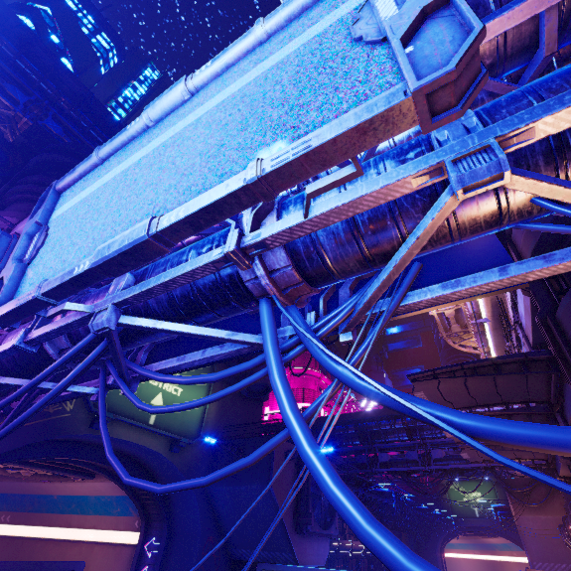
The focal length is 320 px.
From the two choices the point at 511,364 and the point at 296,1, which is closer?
the point at 296,1

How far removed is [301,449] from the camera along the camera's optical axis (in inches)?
116

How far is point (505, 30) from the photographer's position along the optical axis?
3.66 meters

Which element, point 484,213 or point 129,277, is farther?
point 129,277

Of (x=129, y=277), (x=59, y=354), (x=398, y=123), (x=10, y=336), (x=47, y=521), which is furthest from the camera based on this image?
(x=47, y=521)

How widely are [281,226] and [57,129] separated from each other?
140 feet

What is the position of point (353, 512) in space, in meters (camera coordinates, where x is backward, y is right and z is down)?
(-2.43, 0.52, 1.76)

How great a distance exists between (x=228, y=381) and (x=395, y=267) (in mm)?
23304

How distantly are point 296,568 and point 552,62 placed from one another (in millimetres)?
21791

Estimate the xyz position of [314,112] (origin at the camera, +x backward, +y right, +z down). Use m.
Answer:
(-2.95, 0.27, -1.60)

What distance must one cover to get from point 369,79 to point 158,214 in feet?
8.61

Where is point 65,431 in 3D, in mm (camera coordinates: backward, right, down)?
(-14788, -10034, 6660)

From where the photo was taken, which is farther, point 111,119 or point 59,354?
point 111,119

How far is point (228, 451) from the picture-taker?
19532mm

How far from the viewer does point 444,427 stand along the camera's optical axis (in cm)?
230

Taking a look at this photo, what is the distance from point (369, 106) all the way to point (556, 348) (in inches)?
353

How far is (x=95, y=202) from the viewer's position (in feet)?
17.0

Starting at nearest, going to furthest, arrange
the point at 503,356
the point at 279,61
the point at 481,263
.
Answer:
the point at 279,61
the point at 481,263
the point at 503,356

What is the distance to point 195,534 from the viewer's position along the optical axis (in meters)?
19.2

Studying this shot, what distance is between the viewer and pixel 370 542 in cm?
226

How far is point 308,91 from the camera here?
3.16 meters

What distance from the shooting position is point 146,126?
530cm

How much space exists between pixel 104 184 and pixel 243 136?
3.11m
